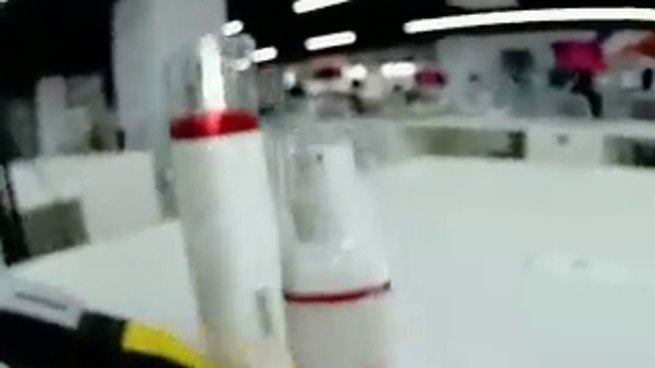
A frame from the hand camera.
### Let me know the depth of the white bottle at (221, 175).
Roughly 19.1 centimeters from the viewpoint.

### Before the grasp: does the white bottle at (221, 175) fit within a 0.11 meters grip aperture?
yes

